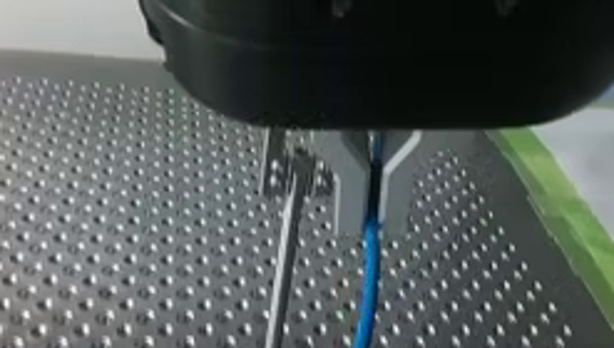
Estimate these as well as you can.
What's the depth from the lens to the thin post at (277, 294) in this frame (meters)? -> About 0.335 m
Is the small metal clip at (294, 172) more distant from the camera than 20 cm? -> Yes
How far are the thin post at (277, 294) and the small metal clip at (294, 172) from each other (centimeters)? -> About 6.4 cm
